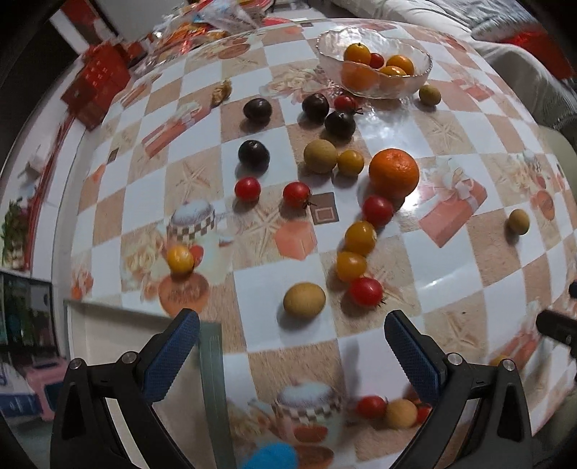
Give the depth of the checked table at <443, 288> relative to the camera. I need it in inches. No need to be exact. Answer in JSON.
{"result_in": 6}

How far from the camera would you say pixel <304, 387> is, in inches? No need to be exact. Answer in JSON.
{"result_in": 5}

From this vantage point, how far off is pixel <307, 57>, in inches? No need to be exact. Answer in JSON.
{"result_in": 9}

